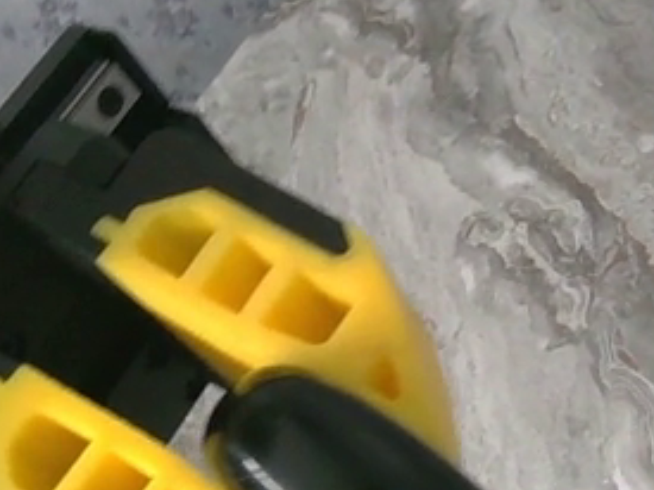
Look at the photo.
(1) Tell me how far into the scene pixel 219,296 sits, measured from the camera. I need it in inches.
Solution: About 5.6 in
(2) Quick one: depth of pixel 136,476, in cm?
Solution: About 13.5 cm
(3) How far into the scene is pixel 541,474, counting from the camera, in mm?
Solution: About 424 mm
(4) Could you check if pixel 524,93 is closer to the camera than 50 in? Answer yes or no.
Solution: Yes
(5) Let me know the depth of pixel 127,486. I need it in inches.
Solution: About 5.3 in
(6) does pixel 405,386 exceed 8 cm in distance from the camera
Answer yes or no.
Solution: Yes
